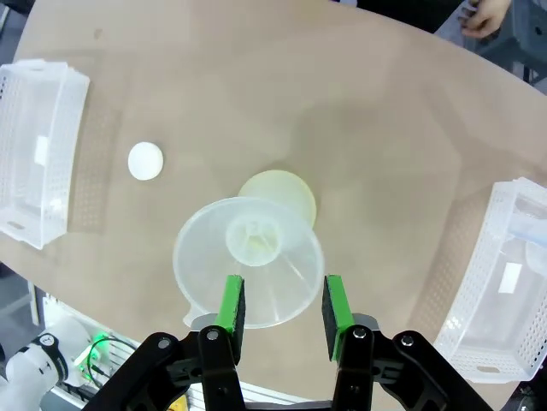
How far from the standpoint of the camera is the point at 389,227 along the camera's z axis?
0.40 m

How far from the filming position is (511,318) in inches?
15.22

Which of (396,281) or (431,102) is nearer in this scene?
(431,102)

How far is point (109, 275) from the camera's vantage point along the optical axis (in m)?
0.46

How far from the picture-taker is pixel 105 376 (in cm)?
63.6

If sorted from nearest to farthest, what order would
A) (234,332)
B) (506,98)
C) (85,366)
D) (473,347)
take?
(234,332) < (506,98) < (473,347) < (85,366)

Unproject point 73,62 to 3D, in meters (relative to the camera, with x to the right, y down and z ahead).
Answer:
(-0.351, -0.255, 0.411)

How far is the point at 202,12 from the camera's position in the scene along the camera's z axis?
1.241 ft

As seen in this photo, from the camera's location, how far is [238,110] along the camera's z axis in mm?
395

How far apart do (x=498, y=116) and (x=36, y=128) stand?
2.536 feet

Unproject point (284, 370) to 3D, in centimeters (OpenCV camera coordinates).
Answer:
(1.3, 25.2, 44.2)

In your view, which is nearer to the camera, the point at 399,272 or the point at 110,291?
the point at 399,272

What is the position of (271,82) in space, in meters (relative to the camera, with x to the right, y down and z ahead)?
(-0.006, -0.167, 0.384)

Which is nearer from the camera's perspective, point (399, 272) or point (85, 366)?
point (399, 272)

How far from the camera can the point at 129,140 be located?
418 millimetres

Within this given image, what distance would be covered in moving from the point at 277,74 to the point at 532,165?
0.41 metres

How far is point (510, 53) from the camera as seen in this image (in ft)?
2.60

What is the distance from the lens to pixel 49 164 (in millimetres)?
372

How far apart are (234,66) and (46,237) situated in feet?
1.28

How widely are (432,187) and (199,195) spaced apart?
32.0 centimetres

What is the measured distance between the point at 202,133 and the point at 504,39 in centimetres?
109.7

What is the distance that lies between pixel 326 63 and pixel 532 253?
43.3cm

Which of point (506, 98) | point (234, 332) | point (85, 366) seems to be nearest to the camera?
point (234, 332)
